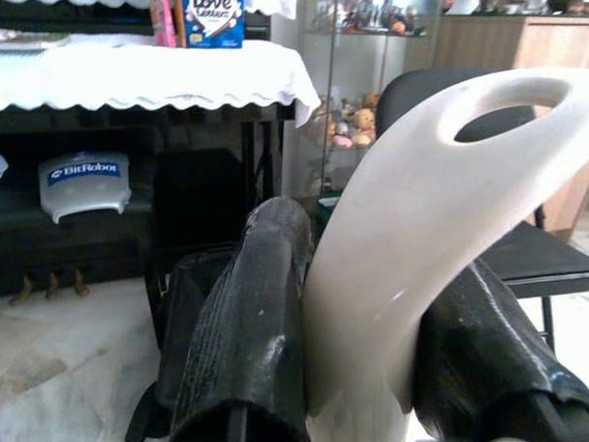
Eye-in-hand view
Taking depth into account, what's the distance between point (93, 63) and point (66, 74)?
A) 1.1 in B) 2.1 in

B)

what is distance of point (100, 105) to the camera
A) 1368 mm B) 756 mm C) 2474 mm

B)

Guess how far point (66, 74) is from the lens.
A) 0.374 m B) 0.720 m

B)

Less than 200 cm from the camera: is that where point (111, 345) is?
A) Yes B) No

A)

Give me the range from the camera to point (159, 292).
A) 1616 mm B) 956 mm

B)

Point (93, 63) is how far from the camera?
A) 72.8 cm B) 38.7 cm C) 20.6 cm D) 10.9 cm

A)

